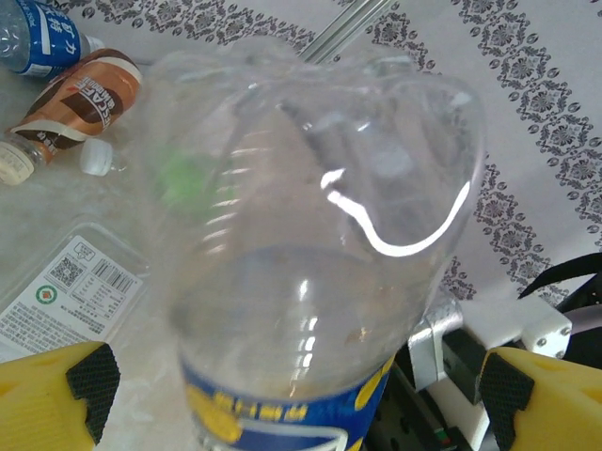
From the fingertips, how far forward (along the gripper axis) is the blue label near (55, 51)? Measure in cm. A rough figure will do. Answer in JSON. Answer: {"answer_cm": 30}
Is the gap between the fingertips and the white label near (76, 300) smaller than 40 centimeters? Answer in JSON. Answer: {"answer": true}
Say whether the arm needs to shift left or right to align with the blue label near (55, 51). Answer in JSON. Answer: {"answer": "left"}
